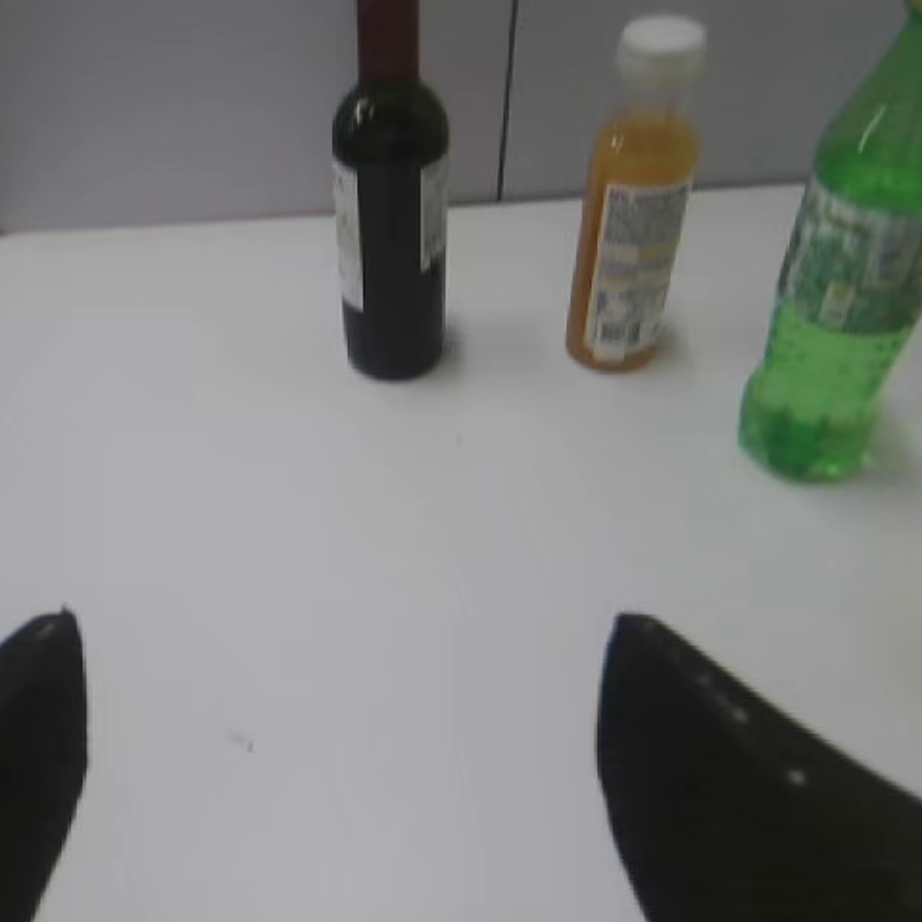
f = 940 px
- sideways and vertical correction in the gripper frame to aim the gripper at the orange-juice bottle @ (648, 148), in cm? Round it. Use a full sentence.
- The gripper should go 15 centimeters to the right and 4 centimeters up.
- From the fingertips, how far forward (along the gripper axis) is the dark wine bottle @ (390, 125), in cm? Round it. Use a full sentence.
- Along where the gripper points, the separation between its tips and the dark wine bottle @ (390, 125) is 37 centimeters.
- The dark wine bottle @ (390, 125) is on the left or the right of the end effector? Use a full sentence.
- With respect to the fingers, the dark wine bottle @ (390, 125) is located on the right.
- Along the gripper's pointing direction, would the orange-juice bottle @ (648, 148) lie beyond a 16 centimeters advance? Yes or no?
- yes
